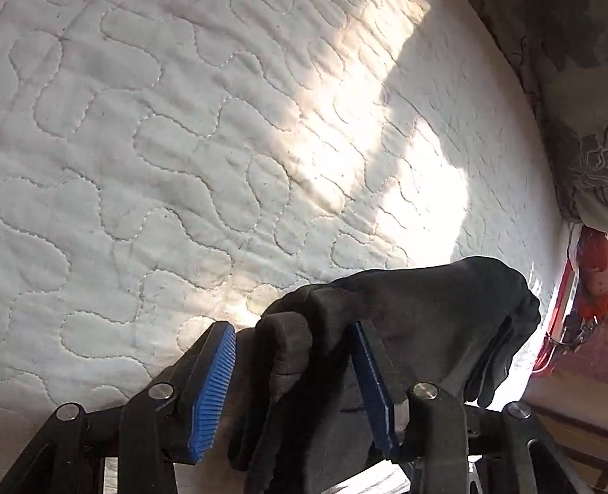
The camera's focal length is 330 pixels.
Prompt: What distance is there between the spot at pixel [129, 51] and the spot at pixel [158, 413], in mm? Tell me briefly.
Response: Between the spot at pixel [129, 51] and the spot at pixel [158, 413], the distance is 97 mm.

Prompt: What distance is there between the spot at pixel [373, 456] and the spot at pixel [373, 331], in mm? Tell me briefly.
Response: Between the spot at pixel [373, 456] and the spot at pixel [373, 331], the distance is 128 mm.

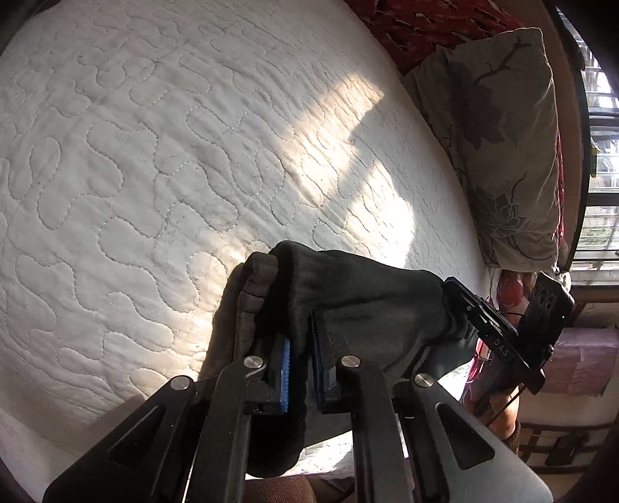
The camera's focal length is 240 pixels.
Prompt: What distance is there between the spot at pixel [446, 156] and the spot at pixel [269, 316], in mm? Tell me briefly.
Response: Between the spot at pixel [446, 156] and the spot at pixel [269, 316], the distance is 422 mm.

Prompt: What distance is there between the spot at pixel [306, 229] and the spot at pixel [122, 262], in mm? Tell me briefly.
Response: Between the spot at pixel [306, 229] and the spot at pixel [122, 262], the distance is 100 mm.

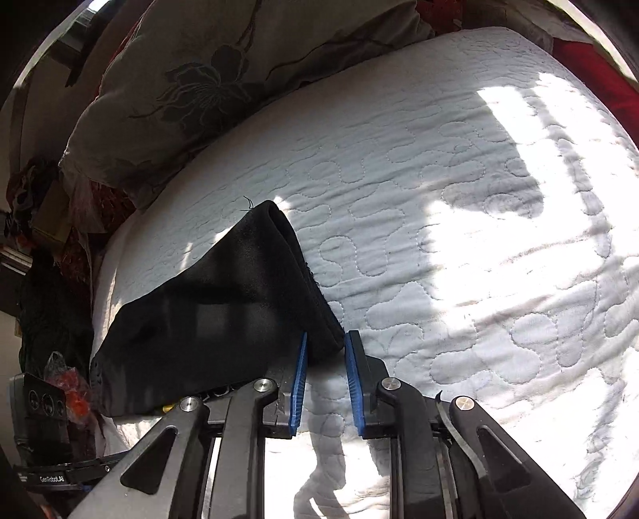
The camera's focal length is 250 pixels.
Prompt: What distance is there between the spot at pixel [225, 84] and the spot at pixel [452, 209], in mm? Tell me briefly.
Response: Between the spot at pixel [225, 84] and the spot at pixel [452, 209], the distance is 303 mm.

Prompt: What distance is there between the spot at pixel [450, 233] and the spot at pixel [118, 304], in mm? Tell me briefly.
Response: Between the spot at pixel [450, 233] and the spot at pixel [118, 304], the distance is 483 mm.

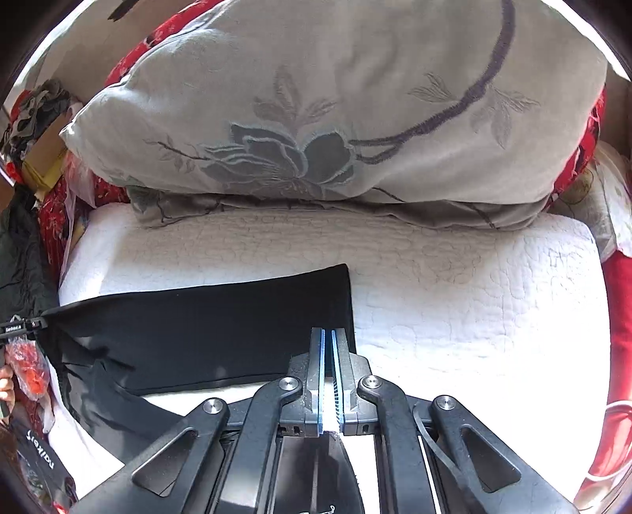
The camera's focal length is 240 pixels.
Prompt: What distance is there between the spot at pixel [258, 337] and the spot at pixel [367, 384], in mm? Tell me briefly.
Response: Between the spot at pixel [258, 337] and the spot at pixel [367, 384], the distance is 156 mm.

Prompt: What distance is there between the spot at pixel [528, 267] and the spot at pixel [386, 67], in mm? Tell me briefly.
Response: Between the spot at pixel [528, 267] and the spot at pixel [386, 67], the distance is 228 mm.

